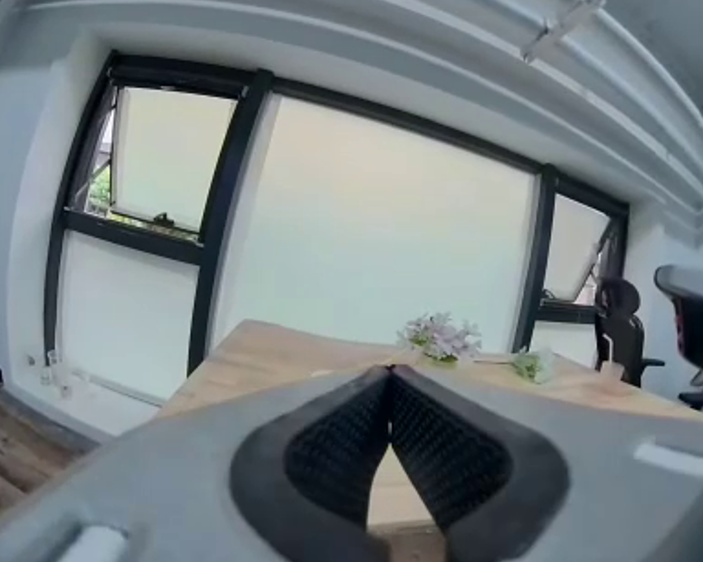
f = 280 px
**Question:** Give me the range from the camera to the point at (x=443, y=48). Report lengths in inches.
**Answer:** It's 35.2 in away.

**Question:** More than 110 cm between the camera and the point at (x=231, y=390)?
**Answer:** No

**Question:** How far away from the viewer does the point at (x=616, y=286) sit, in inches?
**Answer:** About 36.1 in.

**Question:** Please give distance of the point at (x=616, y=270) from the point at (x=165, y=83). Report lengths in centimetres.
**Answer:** Estimated: 308.1 cm.

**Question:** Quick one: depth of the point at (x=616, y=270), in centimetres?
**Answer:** Roughly 152.3 cm from the viewpoint.

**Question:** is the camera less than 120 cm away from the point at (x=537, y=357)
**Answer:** Yes

